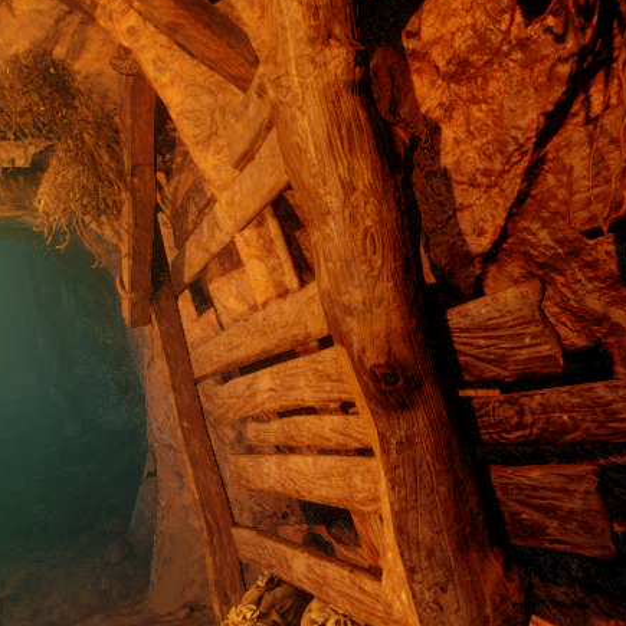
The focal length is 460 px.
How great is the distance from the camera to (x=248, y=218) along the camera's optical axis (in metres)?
2.48

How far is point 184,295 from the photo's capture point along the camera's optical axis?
4.53 meters

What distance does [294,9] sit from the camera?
144 centimetres

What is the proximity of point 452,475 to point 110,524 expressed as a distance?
7003 mm

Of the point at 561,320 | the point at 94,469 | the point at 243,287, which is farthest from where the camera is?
the point at 94,469

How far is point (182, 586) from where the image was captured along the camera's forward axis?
4775 millimetres

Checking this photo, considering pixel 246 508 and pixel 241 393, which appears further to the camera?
pixel 246 508

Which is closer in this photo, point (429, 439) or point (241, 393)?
point (429, 439)

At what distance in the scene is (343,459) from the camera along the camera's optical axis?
6.72 feet

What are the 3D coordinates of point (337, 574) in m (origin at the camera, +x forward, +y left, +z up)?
(2.20, -0.12, -1.28)

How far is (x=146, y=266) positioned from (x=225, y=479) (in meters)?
2.39

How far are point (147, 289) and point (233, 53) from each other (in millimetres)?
1844

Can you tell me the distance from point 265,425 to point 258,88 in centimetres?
184

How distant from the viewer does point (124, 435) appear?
1016 centimetres

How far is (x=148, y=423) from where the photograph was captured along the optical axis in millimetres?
6195

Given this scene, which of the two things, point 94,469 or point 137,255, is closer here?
point 137,255

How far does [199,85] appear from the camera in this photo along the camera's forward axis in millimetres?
2490

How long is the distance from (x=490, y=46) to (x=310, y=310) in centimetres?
118

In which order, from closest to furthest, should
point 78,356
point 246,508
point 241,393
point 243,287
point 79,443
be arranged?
point 241,393 < point 243,287 < point 246,508 < point 79,443 < point 78,356

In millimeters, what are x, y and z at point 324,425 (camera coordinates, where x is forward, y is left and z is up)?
(2143, -60, -527)

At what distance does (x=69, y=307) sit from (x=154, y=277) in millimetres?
9063

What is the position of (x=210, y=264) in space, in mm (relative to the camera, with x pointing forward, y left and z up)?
(3393, 716, 345)

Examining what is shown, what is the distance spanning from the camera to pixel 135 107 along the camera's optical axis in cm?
278
